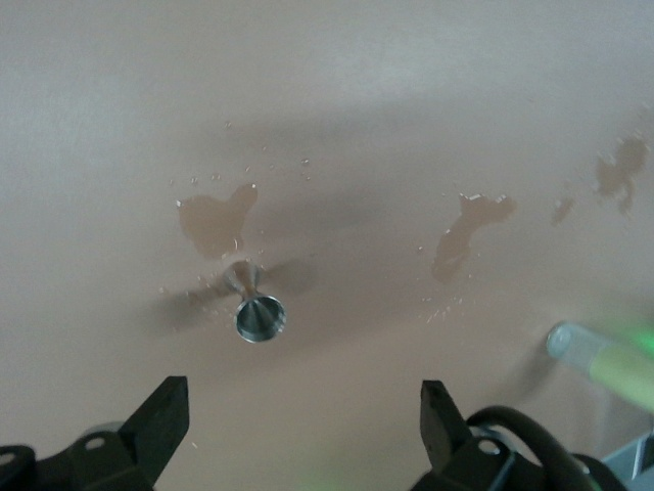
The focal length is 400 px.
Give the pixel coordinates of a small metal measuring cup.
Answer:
(258, 312)

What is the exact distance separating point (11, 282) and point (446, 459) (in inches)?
17.51

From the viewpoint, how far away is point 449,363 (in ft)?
2.106

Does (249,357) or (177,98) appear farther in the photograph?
(249,357)

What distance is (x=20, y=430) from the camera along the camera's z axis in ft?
1.414

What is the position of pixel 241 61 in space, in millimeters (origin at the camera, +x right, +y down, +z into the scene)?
(-92, -196, 411)

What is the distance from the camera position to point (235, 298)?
48.0 centimetres

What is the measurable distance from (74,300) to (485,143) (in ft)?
1.789

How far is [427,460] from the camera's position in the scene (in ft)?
2.255

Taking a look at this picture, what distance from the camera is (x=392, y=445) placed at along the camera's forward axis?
64.7 cm

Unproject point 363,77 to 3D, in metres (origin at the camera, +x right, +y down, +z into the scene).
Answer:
(0.039, -0.202, 0.462)

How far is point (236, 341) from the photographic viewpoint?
0.496m

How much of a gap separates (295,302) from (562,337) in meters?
0.503

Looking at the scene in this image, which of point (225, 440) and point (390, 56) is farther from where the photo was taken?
point (225, 440)

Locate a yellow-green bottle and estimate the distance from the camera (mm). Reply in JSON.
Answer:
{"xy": [603, 358], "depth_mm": 632}

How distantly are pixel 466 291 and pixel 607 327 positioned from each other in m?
0.385

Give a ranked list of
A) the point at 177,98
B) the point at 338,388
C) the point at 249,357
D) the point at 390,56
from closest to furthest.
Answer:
the point at 177,98
the point at 390,56
the point at 249,357
the point at 338,388

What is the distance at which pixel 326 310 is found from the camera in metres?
0.530

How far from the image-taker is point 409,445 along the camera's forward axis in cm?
66.0
